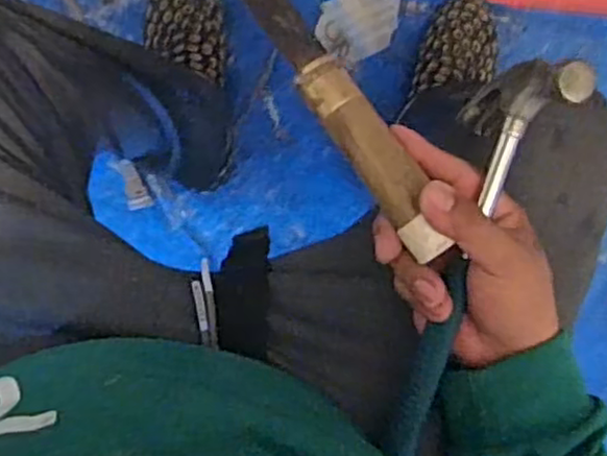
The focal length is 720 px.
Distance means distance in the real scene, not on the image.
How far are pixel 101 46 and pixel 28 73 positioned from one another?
0.139 meters

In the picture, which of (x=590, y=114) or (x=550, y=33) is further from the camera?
(x=550, y=33)

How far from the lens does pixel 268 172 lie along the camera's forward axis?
1.010 meters

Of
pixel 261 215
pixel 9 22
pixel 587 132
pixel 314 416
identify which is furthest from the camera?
pixel 261 215

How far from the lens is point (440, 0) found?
0.922 meters

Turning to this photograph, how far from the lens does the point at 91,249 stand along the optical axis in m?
0.479

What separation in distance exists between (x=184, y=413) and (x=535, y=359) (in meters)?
0.197

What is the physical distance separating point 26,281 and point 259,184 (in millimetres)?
559

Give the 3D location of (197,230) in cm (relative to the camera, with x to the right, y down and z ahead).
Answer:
(-14.0, 0.2, 102.1)

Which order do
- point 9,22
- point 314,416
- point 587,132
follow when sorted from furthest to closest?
point 9,22, point 587,132, point 314,416

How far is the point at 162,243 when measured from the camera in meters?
1.020

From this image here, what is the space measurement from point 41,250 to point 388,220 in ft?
0.725

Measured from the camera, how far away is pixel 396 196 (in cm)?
39.4

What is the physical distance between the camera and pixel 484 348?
1.311 feet

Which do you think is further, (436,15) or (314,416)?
(436,15)

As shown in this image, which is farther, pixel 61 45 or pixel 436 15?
pixel 436 15

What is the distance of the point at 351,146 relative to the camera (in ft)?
1.316

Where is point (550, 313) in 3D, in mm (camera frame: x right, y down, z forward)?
(142, 49, 401)

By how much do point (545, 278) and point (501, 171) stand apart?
0.066 metres

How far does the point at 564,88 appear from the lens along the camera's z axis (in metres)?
0.361

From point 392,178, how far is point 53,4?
743mm

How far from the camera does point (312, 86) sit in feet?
1.342

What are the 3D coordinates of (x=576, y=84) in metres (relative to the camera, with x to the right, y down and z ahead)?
(0.142, -0.075, 0.360)
